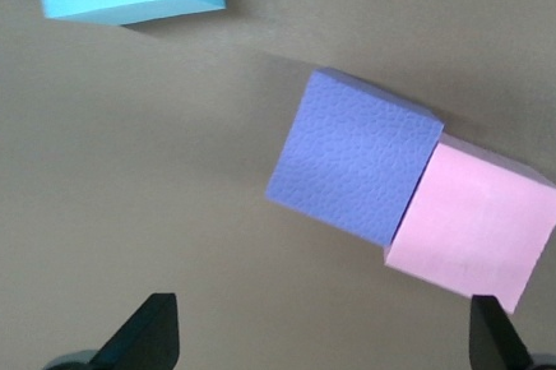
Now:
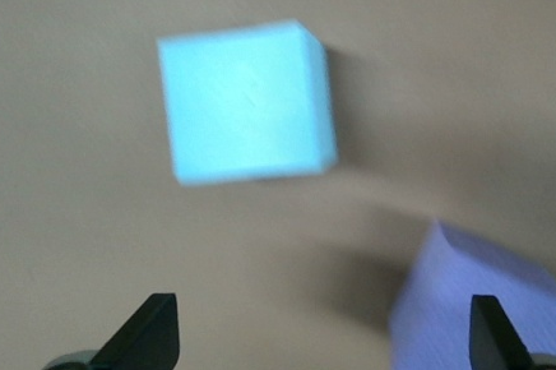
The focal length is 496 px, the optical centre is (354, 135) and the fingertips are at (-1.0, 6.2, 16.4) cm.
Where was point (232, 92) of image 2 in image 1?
out of view
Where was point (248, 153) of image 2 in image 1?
out of view
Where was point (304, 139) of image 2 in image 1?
out of view
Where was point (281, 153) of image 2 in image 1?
out of view
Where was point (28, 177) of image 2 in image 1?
out of view
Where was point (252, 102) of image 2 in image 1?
out of view
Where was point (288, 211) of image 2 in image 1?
[181, 62]
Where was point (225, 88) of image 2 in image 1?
out of view
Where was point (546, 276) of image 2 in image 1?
[422, 107]
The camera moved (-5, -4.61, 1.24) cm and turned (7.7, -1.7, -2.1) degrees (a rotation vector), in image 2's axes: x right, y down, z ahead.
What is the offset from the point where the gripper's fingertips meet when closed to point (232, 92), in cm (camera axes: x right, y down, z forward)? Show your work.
Same point in image 1: out of view, so can't triangulate
Depth ~ 20.5 cm
Right of the camera = (x - centre x) * depth / focal length = (232 - 354) * 20.5 / 496 = -5.0 cm
Down from the camera = (y - centre y) * depth / focal length = (92 - 135) * 20.5 / 496 = -1.8 cm
Offset = (right, down, depth) - fingertips = (-5.0, -1.8, 20.5) - (-1.0, 6.2, 16.4) = (-4.0, -8.0, 4.1) cm
Between the fingers? no
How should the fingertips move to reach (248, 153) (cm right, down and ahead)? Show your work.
Same point in image 1: out of view, so can't triangulate
Depth ~ 20.7 cm
Right of the camera = (x - centre x) * depth / focal length = (248 - 354) * 20.7 / 496 = -4.4 cm
Down from the camera = (y - centre y) * depth / focal length = (153 - 135) * 20.7 / 496 = 0.8 cm
Offset = (right, down, depth) - fingertips = (-4.4, 0.8, 20.7) - (-1.0, 6.2, 16.4) = (-3.4, -5.4, 4.3) cm
Between the fingers? no
